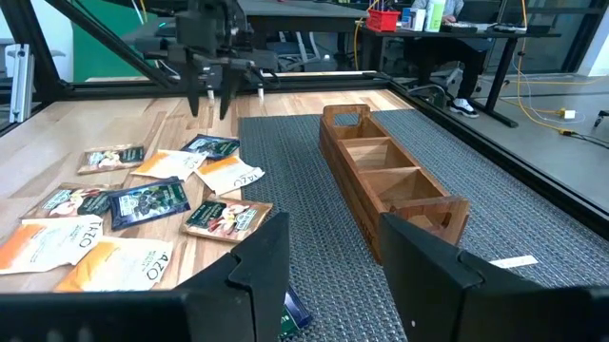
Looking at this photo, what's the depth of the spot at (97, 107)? Close to 59.6 centimeters.
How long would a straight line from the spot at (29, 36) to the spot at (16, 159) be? Looks like 27.9 centimeters.
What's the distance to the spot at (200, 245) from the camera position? Looks like 29.1 centimeters.
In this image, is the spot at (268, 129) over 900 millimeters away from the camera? no
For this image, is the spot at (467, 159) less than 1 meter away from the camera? yes
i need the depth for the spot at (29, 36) Looks like 54.9 centimeters.
